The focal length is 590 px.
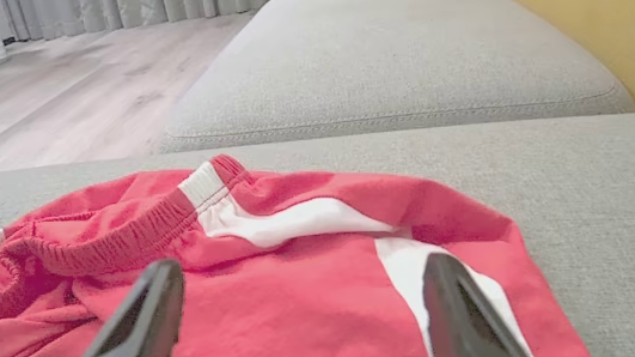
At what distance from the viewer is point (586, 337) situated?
0.763ft

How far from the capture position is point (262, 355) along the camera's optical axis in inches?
8.12

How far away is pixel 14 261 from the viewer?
26.6cm

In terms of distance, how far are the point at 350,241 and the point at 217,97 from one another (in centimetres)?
51.8

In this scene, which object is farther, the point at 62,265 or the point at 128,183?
the point at 128,183

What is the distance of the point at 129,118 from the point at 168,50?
40.73 inches

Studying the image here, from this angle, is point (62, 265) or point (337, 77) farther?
point (337, 77)

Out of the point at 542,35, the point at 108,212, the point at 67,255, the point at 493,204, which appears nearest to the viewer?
the point at 67,255

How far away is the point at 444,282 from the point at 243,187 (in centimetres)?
18.6

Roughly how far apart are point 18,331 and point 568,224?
0.267m

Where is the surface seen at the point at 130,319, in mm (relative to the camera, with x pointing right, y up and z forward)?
(-30, -23, 93)

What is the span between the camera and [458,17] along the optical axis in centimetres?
91.3

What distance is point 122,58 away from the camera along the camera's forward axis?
291.4 cm

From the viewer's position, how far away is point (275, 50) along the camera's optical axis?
2.807ft

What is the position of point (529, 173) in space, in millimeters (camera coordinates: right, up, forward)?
(129, 3, 367)

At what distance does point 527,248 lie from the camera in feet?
0.952

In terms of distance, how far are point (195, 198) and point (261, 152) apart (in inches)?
8.49

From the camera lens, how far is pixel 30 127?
6.719 feet

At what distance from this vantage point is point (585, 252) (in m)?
0.282

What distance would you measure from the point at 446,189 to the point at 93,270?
165 millimetres

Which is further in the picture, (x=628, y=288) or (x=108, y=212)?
(x=108, y=212)

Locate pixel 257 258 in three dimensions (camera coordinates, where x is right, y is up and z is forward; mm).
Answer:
(-25, -34, 247)

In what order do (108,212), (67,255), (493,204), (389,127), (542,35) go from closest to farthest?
(67,255) → (108,212) → (493,204) → (389,127) → (542,35)
